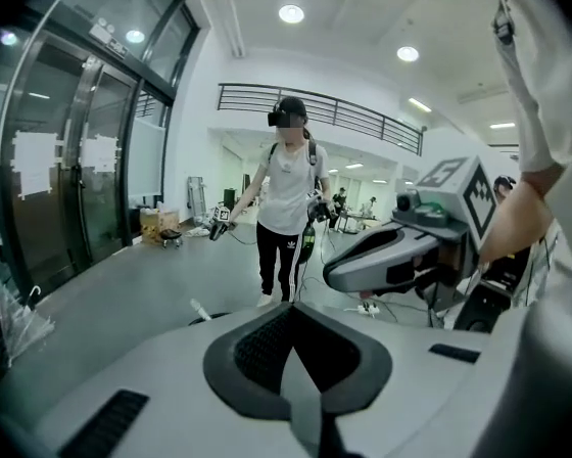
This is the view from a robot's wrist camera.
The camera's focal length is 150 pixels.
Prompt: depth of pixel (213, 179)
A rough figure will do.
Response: approximately 4.2 m

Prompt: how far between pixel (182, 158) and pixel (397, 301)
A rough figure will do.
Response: approximately 4.2 m

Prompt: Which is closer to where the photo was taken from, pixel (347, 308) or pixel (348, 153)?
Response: pixel (347, 308)

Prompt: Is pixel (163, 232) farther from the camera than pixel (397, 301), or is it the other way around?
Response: pixel (163, 232)

